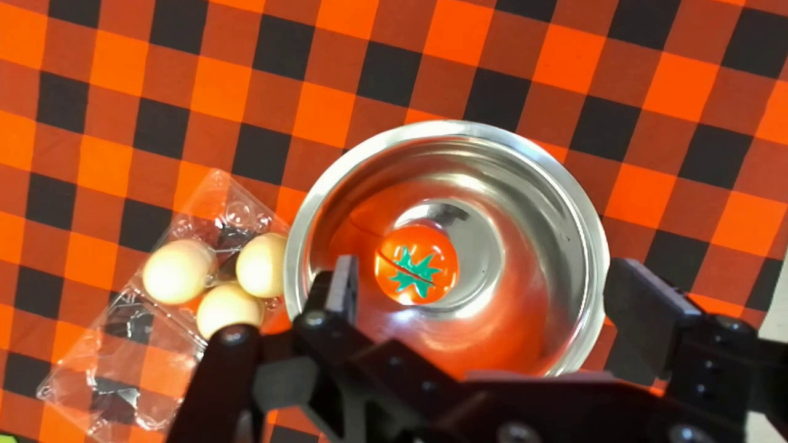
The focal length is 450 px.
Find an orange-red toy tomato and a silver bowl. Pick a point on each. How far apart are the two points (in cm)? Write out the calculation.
Orange-red toy tomato: at (417, 268), depth ≈ 29.9 cm
Silver bowl: at (458, 176), depth ≈ 31.1 cm
Difference across the image ≈ 6.9 cm
Depth difference = 31.1 - 29.9 = 1.2 cm
Total distance = √(difference across the image² + depth difference²) = √(6.9² + 1.2²) = 7.0 cm
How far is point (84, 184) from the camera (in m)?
0.365
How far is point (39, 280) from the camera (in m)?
0.383
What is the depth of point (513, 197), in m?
0.302
